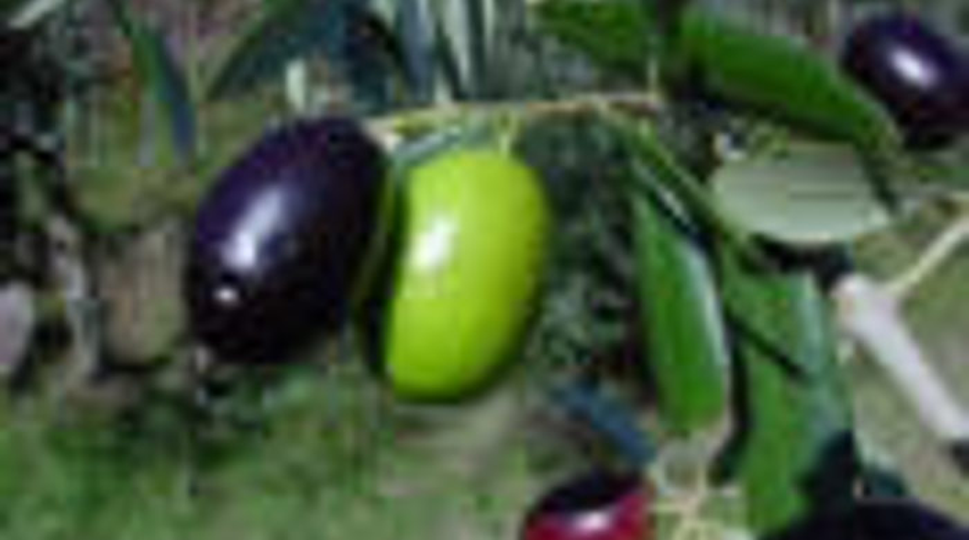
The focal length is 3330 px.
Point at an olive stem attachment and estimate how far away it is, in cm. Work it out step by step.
Pixel: (517, 108)
Opposite edges: (370, 122), (660, 100)
Size in pixels = sqrt((660 - 370)**2 + (122 - 100)**2) = 291 px
Actual size ~ 2.5 cm
Depth = focal length * actual size / size in pixels = 3330 * 2.5 / 291 = 28.6 cm
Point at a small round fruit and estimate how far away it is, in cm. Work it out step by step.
Pixel: (463, 272)
Opposite edges: (432, 399), (496, 153)
Size in pixels = sqrt((496 - 432)**2 + (399 - 153)**2) = 254 px
Actual size ~ 2.3 cm
Depth = focal length * actual size / size in pixels = 3330 * 2.3 / 254 = 30.2 cm
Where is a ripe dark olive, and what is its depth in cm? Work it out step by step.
Pixel: (284, 240)
Opposite edges: (220, 356), (350, 121)
Size in pixels = sqrt((350 - 220)**2 + (356 - 121)**2) = 269 px
Actual size ~ 2.3 cm
Depth = focal length * actual size / size in pixels = 3330 * 2.3 / 269 = 28.5 cm
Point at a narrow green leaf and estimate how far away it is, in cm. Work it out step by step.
Pixel: (786, 399)
Opposite edges: (770, 274), (803, 515)
Size in pixels = sqrt((803 - 770)**2 + (515 - 274)**2) = 243 px
Actual size ~ 2.1 cm
Depth = focal length * actual size / size in pixels = 3330 * 2.1 / 243 = 28.8 cm
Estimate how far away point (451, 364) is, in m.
0.298
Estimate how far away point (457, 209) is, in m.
0.290
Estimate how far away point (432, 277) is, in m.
0.293
